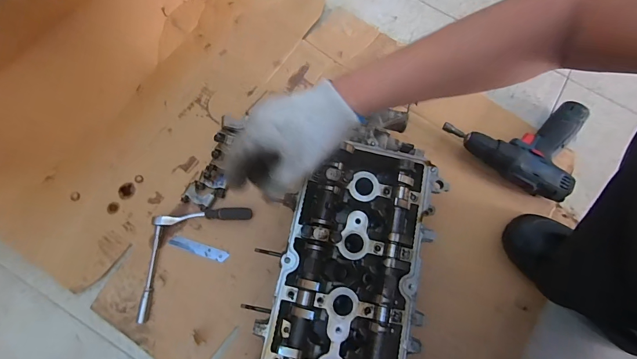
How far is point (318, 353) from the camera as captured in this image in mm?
414

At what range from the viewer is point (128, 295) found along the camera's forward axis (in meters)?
0.53

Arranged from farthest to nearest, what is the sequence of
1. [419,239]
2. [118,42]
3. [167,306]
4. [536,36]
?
[118,42] > [167,306] > [419,239] > [536,36]

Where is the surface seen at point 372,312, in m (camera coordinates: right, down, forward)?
(0.066, 0.161, 0.422)

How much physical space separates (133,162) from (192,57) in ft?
0.71

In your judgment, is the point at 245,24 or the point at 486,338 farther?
the point at 245,24

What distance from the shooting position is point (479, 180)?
0.60 m

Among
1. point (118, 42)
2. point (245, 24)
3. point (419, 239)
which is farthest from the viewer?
point (245, 24)

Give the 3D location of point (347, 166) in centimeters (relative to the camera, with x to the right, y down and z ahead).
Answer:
(4.3, -1.9, 51.8)

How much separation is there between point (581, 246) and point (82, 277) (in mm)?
751

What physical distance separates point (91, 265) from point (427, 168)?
0.52 meters

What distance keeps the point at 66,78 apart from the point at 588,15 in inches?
26.87

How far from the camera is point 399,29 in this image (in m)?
0.67

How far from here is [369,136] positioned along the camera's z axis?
0.48 m

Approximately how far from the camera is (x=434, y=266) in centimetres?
54.8

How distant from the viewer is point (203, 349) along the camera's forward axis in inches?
20.36

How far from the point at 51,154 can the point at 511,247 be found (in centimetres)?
75.2

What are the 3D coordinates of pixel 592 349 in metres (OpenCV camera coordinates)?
(0.424, 0.263, 0.539)

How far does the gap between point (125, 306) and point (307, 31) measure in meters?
0.56

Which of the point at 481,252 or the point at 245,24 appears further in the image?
the point at 245,24

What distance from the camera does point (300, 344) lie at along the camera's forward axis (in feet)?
1.32

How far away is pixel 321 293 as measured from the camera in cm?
42.4
